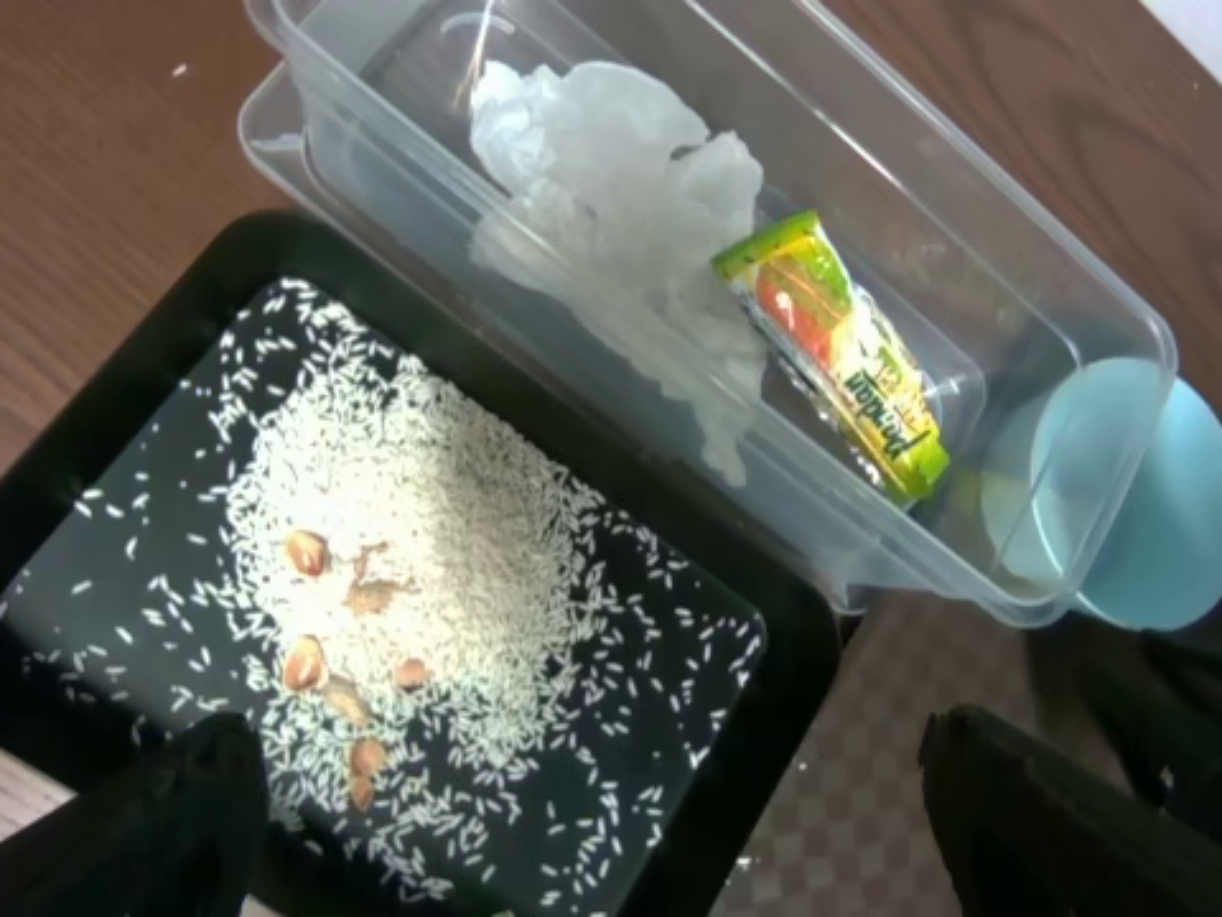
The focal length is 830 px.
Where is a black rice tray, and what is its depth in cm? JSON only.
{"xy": [281, 543], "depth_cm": 30.0}
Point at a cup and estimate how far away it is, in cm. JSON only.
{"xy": [1162, 571], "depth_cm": 37.2}
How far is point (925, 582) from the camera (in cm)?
29.3
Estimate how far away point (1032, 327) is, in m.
0.336
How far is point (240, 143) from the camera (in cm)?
32.0
